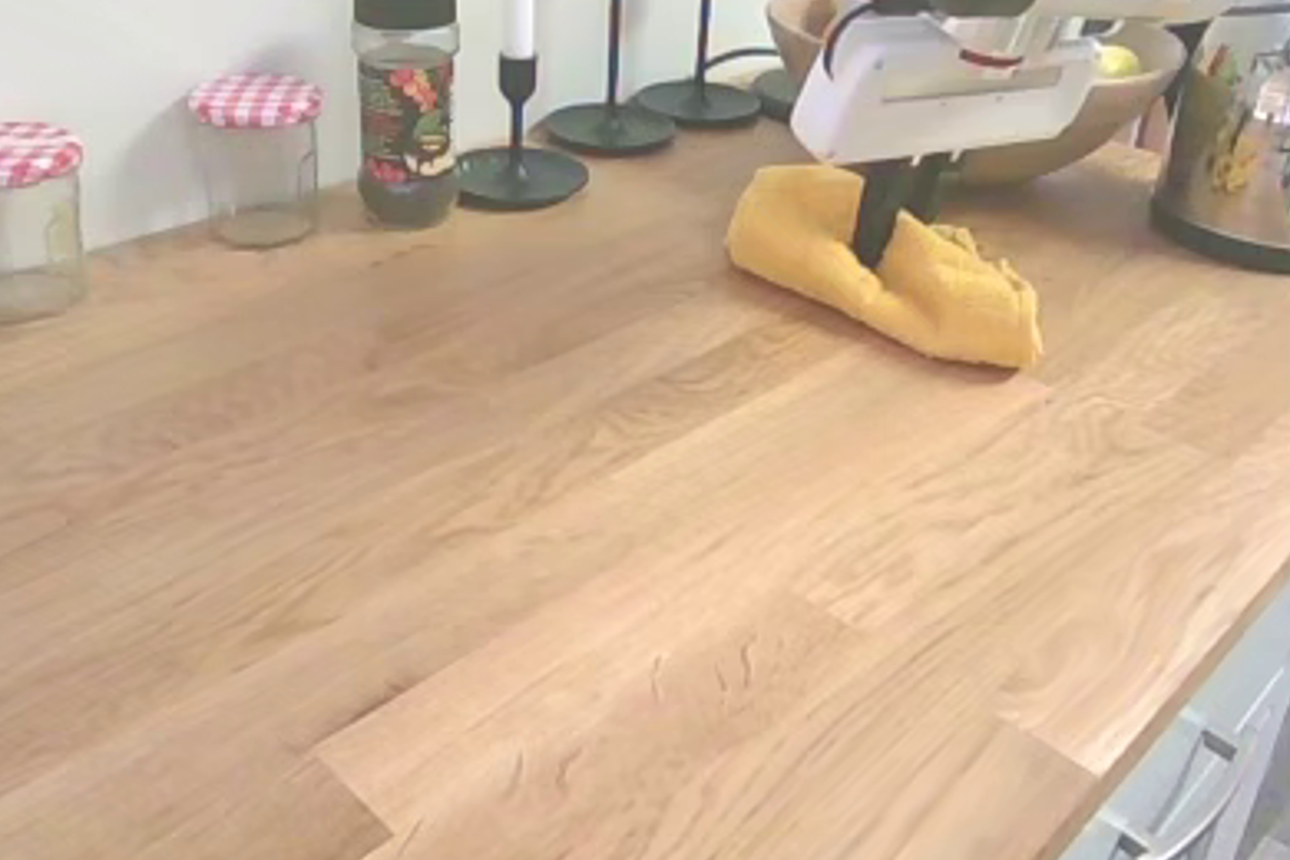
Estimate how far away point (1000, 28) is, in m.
0.674
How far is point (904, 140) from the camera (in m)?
0.723
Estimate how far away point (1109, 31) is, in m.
0.728
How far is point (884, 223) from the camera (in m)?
0.780
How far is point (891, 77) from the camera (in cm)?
68.5
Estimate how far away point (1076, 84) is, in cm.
76.7
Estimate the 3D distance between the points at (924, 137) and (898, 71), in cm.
6.1
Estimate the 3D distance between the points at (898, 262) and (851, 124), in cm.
14.7
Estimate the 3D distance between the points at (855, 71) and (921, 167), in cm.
11.1
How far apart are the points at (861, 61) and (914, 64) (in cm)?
3.6
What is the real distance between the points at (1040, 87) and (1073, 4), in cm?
19.9
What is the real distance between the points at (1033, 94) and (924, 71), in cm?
10.0
